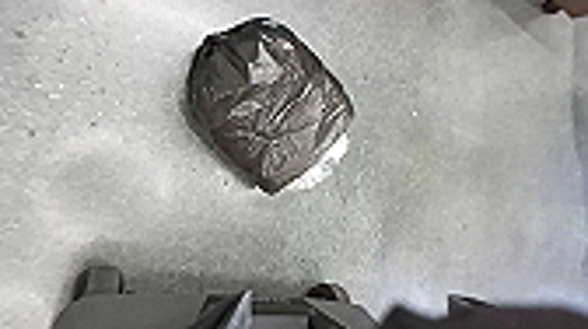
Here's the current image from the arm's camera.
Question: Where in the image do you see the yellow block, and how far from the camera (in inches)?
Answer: Yellow block not found

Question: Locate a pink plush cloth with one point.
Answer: No pink plush cloth in view

Question: the trash bag near (271, 106), width
(Unit: inches)
Answer: 14.2in

